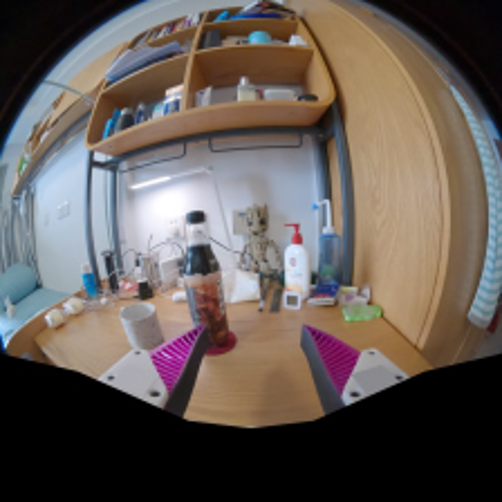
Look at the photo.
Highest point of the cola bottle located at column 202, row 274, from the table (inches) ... 9.2
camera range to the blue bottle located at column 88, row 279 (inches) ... 18.5
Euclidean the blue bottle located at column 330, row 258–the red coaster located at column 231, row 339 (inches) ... 14.3
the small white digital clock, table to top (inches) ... 1.3
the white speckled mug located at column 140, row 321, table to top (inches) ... 2.8
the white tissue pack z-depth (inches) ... 20.5
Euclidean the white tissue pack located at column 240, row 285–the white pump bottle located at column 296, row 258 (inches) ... 6.5
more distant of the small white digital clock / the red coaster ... small white digital clock
